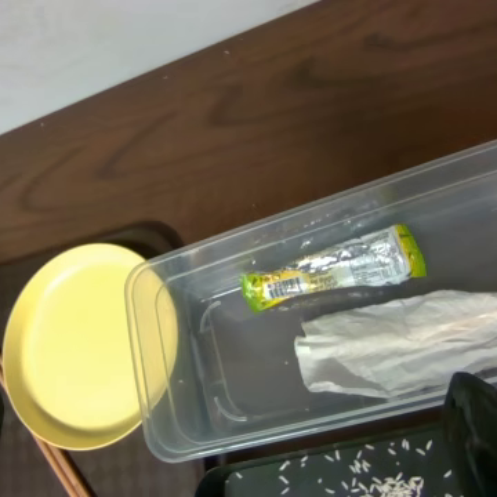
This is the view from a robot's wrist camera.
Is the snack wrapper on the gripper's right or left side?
Right, as far as I can tell.
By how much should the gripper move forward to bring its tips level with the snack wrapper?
I'd say 9 inches.
